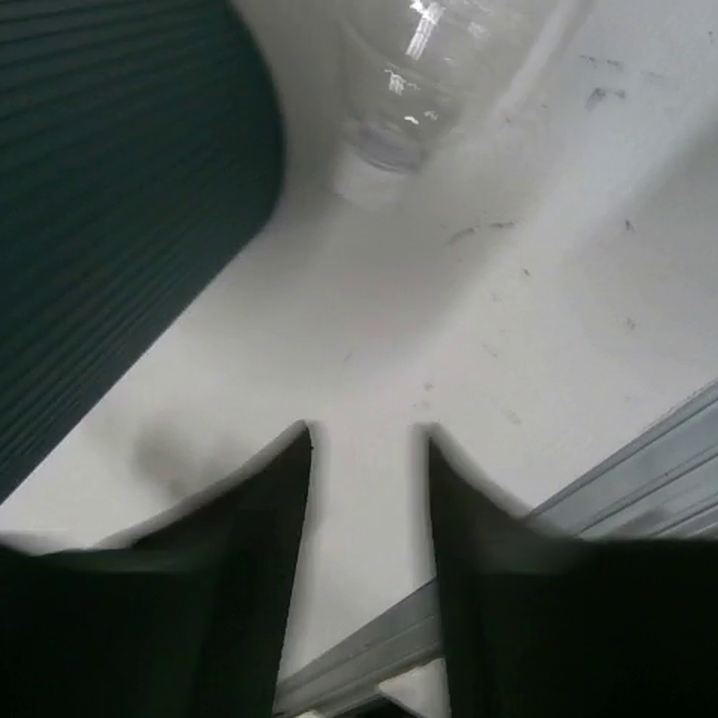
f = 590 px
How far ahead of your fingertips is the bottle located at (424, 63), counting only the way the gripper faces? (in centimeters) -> Only counting the approach direction, the bottle located at (424, 63) is forward of the fingertip plane by 16.7 cm.
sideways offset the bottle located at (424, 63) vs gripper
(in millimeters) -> To be in line with the bottle located at (424, 63), the fingertips should slide 18 mm to the right.
